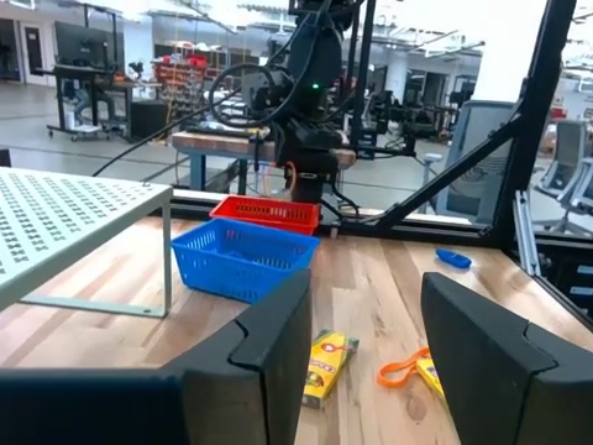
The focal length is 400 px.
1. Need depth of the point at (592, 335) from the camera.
roughly 51 centimeters
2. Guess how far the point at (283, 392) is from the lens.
roughly 7 centimeters
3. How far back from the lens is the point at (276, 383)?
roughly 6 centimeters
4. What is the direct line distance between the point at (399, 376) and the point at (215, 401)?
roughly 41 centimeters
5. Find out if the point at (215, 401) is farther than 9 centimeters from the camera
no
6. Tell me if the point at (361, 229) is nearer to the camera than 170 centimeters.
yes
